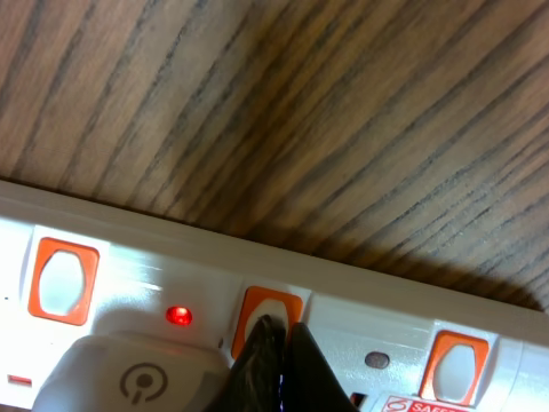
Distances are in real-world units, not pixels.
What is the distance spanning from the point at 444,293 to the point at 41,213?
4.57 inches

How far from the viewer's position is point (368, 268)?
11.5cm

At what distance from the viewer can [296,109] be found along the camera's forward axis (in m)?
0.096

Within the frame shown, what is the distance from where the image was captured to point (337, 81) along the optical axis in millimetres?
92

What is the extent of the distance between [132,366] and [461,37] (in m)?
0.106

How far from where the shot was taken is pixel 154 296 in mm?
97

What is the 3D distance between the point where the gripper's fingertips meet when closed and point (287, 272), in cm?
1.8

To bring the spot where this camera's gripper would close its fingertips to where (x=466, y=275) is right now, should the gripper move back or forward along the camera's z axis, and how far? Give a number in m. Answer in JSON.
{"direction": "forward", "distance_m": 0.020}

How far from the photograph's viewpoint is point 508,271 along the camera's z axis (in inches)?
4.46

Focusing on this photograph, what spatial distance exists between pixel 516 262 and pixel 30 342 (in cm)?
14.2

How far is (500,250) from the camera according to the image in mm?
110

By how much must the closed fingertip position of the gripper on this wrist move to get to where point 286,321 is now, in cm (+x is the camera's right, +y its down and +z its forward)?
(0.0, -0.4, 0.3)

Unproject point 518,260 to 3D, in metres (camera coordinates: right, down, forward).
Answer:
(0.075, 0.017, 0.111)

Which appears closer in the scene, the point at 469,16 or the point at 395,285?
the point at 469,16

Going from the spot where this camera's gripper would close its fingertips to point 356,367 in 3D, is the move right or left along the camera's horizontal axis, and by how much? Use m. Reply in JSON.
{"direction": "right", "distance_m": 0.019}

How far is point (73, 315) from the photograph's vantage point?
98mm

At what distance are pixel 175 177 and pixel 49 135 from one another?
0.116 ft

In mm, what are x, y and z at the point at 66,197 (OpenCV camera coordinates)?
(-60, -2, 108)

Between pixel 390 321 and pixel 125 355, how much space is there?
0.216ft

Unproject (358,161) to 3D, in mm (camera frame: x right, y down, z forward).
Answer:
(23, -12, 101)

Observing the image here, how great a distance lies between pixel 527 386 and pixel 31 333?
13.7 centimetres

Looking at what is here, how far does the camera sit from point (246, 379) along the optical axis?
0.212 feet

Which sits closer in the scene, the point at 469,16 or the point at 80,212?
the point at 469,16

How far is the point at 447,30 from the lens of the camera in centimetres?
8.5
